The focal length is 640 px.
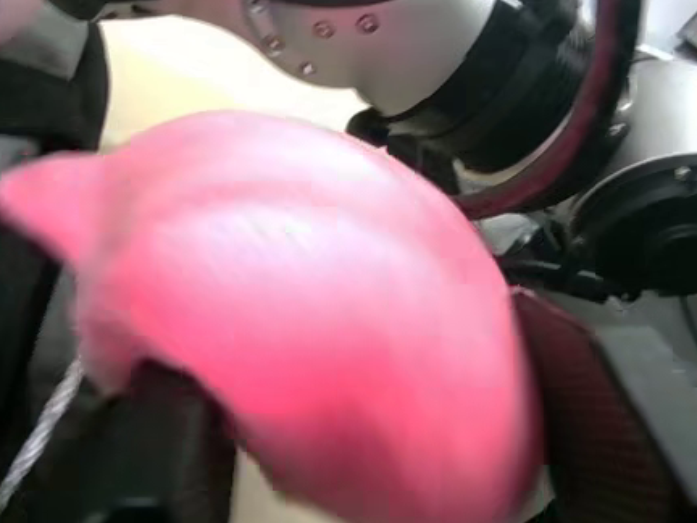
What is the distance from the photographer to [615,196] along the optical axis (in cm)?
20.2

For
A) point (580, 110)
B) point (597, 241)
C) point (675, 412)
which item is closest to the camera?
point (675, 412)

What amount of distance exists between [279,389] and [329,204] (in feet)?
0.073

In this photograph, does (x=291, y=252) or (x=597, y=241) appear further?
(x=597, y=241)

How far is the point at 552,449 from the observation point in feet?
0.253

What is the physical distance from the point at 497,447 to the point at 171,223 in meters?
0.045

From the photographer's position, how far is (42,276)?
0.447 ft

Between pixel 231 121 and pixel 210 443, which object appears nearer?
pixel 210 443

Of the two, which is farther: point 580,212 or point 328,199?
point 580,212

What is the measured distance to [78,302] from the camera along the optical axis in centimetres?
7.8

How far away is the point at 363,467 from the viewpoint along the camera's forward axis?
0.226 feet

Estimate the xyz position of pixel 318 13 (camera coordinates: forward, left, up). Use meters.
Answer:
(0.166, 0.008, 0.065)

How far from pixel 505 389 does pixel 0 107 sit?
0.406ft

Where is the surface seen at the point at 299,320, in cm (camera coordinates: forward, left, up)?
(6.7, 0.5, -0.6)

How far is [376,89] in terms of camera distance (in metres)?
0.193

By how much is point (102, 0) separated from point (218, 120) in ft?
0.204

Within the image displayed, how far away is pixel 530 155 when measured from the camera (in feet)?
0.684

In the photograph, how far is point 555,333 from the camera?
0.261 feet

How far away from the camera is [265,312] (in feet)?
0.219

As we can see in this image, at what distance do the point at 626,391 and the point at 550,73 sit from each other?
0.144 meters

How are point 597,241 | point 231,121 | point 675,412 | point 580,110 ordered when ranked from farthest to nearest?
point 597,241
point 580,110
point 231,121
point 675,412

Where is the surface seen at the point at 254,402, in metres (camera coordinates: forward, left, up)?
(0.066, 0.010, -0.015)
